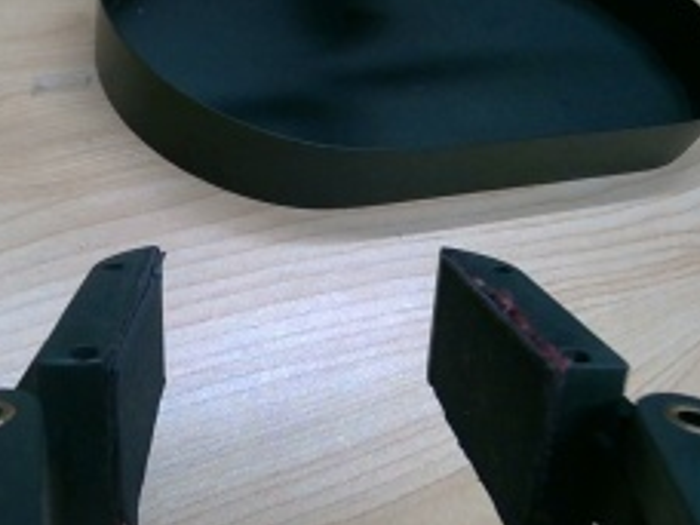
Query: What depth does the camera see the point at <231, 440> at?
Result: 17.3 cm
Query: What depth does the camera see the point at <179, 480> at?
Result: 16.1 cm
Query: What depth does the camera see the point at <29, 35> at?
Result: 23.7 cm
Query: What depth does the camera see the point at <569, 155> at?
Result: 27.1 cm
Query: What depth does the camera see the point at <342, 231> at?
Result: 23.2 cm
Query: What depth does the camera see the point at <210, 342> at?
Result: 18.8 cm
